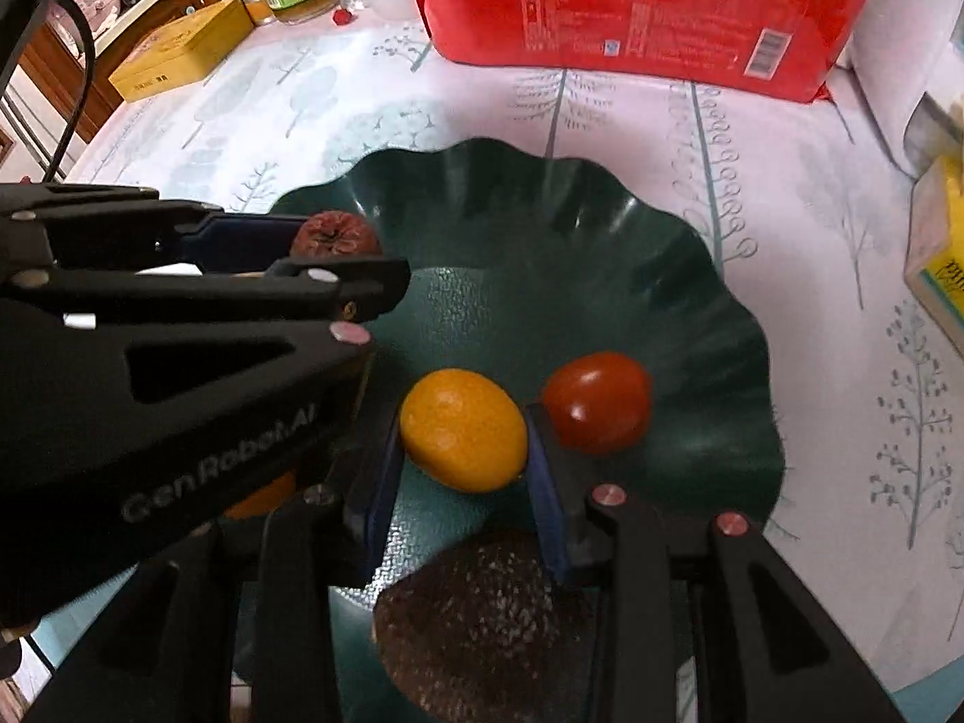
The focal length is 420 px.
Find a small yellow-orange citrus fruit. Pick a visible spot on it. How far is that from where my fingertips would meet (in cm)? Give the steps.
Where the fingertips would meet: at (465, 421), depth ≈ 12.9 cm
Small yellow-orange citrus fruit: at (462, 429), depth ≈ 10.4 cm
Forward = object depth − fingertip depth = 10.4 − 12.9 = -2.5 cm
Right of the fingertips ≈ -0.1 cm
Down from the fingertips ≈ -0.5 cm
Total distance = √(forward² + right² + down²) = √((-2.5)² + (-0.1)² + (-0.5)²) = 2.6 cm
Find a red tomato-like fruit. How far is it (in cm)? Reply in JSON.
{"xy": [598, 402], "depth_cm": 11.7}
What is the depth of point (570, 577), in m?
0.066
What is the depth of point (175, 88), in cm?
33.1
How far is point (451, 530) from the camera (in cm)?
12.9
